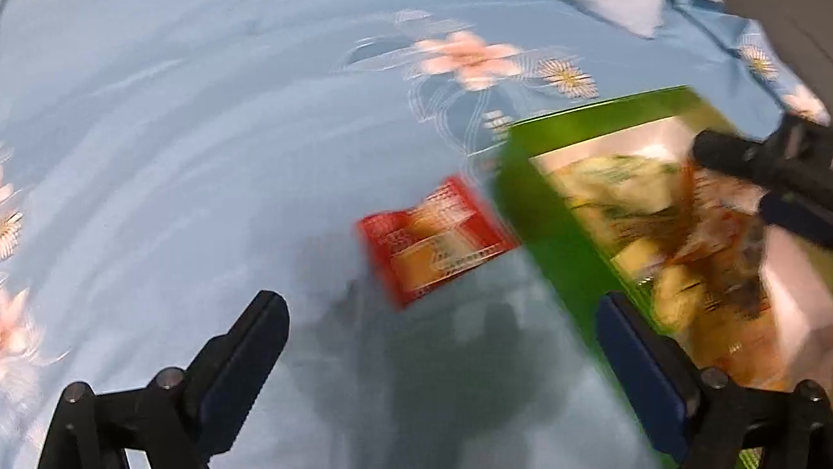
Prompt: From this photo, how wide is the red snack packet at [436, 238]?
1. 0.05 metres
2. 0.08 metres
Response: 1

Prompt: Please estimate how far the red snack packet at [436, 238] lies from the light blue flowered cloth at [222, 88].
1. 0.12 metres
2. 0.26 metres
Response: 2

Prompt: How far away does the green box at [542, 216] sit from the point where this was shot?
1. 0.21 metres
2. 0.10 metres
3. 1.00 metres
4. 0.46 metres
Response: 1

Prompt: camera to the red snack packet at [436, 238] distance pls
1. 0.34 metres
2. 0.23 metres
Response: 2

